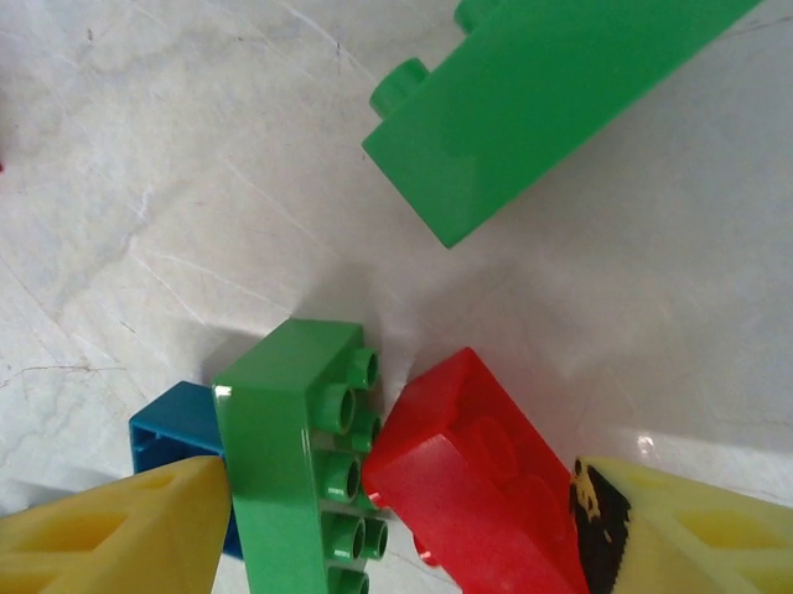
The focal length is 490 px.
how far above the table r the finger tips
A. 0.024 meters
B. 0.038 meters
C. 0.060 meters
A
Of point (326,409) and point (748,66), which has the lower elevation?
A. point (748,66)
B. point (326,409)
A
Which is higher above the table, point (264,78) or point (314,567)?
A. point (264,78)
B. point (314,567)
B
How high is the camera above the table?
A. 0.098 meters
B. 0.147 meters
A
